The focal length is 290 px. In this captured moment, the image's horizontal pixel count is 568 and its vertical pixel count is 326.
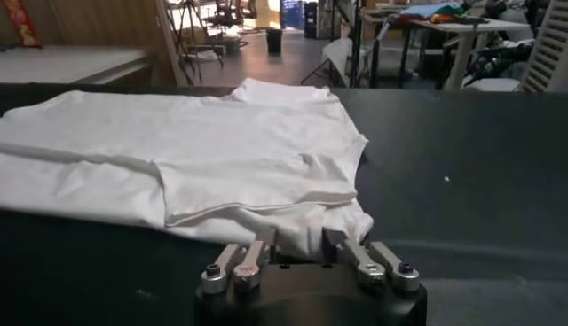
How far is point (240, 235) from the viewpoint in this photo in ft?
0.86

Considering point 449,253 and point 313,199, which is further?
point 313,199

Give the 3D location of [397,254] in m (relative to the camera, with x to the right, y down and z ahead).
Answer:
(0.090, 0.070, 0.235)

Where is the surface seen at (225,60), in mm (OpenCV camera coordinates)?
(-939, -1687, 4582)

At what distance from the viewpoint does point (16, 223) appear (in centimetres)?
28.7

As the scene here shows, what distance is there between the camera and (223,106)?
20.42 inches

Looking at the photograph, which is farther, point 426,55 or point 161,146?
point 426,55

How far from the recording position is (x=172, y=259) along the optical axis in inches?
9.46

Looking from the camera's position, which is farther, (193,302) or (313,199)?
(313,199)

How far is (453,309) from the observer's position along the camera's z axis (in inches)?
7.64

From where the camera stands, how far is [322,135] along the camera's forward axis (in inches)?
16.02

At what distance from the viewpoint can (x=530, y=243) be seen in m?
0.24

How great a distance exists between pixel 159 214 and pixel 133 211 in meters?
0.02

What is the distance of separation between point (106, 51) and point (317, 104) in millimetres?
1011

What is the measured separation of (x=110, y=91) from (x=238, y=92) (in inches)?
12.05

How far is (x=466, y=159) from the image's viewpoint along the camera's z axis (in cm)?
35.0

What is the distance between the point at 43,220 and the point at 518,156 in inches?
21.07
